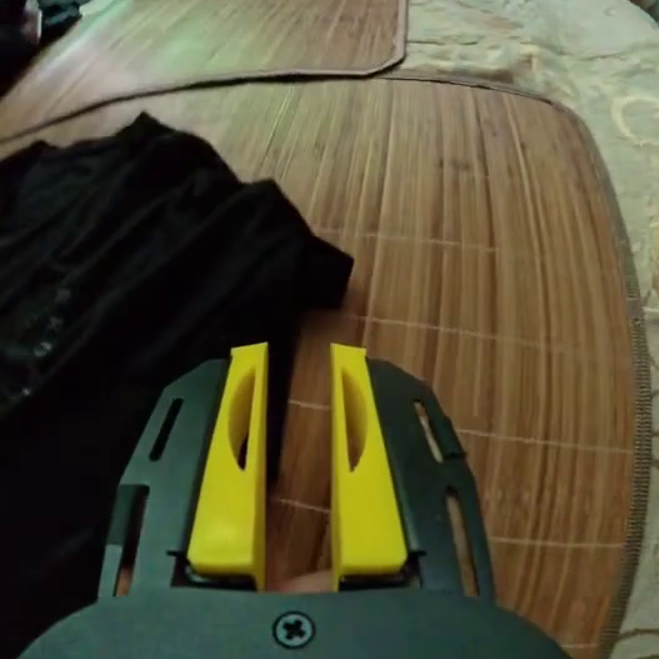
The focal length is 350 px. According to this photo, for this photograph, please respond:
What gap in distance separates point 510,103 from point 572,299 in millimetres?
268

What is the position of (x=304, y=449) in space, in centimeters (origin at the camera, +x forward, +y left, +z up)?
(23.2, 1.7, -8.2)

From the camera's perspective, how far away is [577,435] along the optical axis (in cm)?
21.6

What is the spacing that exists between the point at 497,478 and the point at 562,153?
1.134 ft

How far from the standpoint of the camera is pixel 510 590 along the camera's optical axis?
180mm

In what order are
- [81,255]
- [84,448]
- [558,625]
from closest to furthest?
[558,625] → [84,448] → [81,255]

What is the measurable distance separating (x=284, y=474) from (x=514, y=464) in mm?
163

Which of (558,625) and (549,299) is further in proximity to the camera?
(549,299)

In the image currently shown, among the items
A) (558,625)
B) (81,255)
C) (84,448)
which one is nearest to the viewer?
(558,625)

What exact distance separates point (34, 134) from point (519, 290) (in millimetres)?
799

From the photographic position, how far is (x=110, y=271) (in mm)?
290

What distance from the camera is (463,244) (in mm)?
283

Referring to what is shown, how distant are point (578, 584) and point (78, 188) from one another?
0.631 m

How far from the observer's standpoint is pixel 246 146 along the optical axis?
35.1 centimetres

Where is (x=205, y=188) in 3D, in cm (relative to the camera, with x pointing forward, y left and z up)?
(29.6, 11.1, 13.2)

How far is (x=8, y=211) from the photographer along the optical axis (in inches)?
14.09

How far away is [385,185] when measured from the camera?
0.313 m

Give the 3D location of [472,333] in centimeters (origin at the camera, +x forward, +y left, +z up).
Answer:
(25.4, -10.8, -0.1)

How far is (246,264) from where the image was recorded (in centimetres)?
25.8

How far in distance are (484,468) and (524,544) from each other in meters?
0.064

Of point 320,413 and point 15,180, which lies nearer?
point 320,413

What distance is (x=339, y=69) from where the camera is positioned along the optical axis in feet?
1.297

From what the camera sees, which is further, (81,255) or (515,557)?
(81,255)
